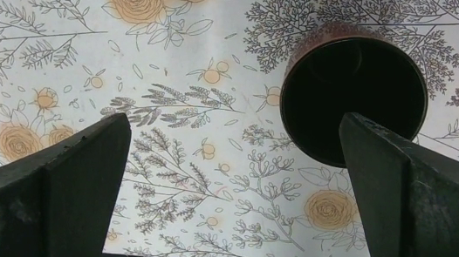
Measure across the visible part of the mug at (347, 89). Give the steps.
Physical span: about 6.5 cm
Endpoints: (282, 117), (414, 62)
Apparent span = sqrt((414 - 282)^2 + (117 - 62)^2) = 143 px
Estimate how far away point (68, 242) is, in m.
0.096
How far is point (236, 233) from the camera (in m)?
0.317
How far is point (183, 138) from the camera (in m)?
0.293
